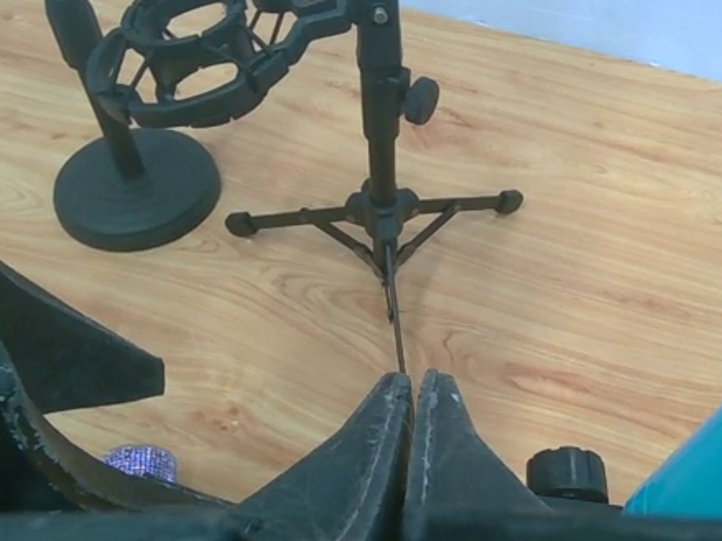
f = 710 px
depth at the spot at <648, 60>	59 cm
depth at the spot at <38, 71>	58 cm
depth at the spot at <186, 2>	33 cm
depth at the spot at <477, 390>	39 cm
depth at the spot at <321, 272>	45 cm
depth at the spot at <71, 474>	12 cm
